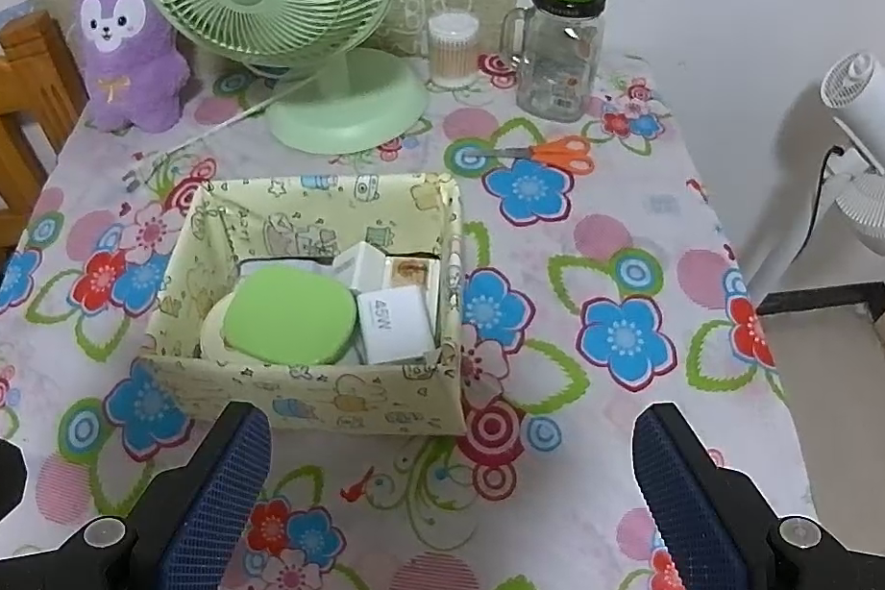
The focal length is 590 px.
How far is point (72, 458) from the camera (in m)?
0.374
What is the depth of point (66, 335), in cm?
44.0
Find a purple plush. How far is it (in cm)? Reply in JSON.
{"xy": [131, 61], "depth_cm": 54.2}
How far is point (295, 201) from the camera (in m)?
0.421
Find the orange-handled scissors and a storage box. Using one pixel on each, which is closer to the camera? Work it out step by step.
Orange-handled scissors: pixel (569, 153), depth ≈ 57.3 cm
Storage box: pixel (404, 213), depth ≈ 43.1 cm
Comparison: 43.1 < 57.3
Closer: storage box
